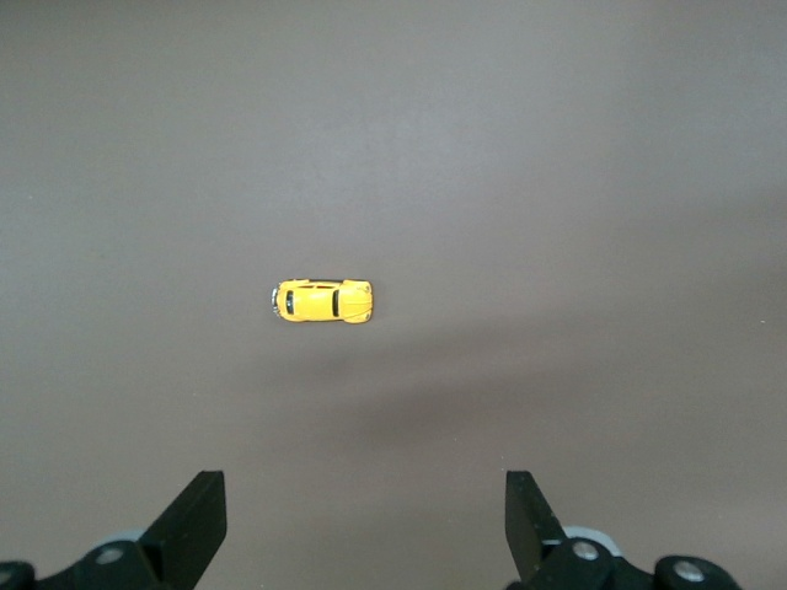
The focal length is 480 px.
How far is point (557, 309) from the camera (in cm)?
54.5
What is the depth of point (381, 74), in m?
0.51
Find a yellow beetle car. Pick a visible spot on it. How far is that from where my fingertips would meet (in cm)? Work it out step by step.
Where the fingertips would meet: at (367, 480), depth ≈ 16.4 cm
Yellow beetle car: at (301, 300), depth ≈ 51.0 cm
Forward = object depth - fingertip depth = 51.0 - 16.4 = 34.6 cm
Right of the fingertips ≈ -9.1 cm
Down from the fingertips ≈ -6.2 cm
Total distance = sqrt(forward^2 + right^2 + down^2) = sqrt(34.6^2 + (-9.1)^2 + (-6.2)^2) = 36.3 cm
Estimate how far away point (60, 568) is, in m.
0.59
